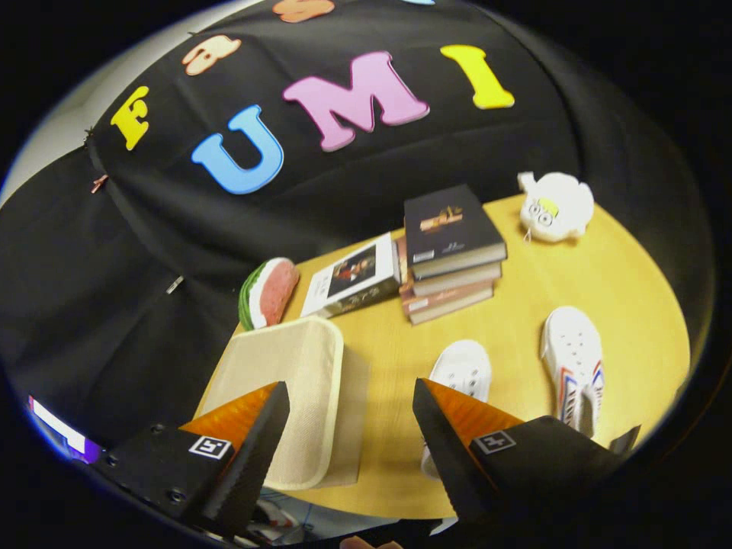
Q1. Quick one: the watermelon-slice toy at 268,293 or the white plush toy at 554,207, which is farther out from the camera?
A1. The farther one is the watermelon-slice toy.

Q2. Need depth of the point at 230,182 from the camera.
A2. 77.1 cm.

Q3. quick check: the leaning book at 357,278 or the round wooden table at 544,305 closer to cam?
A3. The round wooden table is in front.

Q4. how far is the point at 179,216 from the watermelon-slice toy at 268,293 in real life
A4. Looks like 64.5 cm.

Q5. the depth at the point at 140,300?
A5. That's 75.8 cm.

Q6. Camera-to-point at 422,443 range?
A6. Approximately 27.8 cm.

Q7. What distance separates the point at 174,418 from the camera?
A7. Estimated at 61.4 cm.

